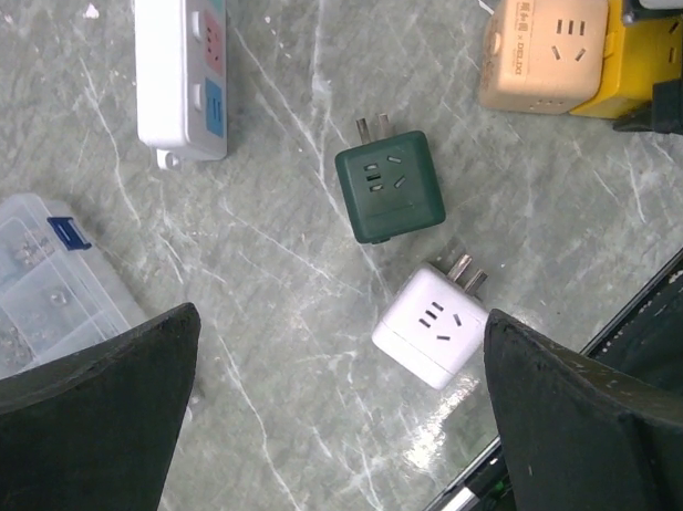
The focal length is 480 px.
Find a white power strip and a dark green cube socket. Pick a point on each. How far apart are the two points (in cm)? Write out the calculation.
White power strip: pixel (180, 17), depth ~ 26.9 cm
Dark green cube socket: pixel (386, 171), depth ~ 28.2 cm
Offset in the image plane ~ 14.6 cm
Depth offset = 28.2 - 26.9 = 1.3 cm
Straight-line distance = sqrt(offset in the image plane**2 + depth offset**2) = sqrt(14.6**2 + 1.3**2) = 14.7 cm
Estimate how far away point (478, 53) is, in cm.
32.5
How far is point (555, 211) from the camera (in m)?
0.328
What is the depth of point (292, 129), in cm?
34.4
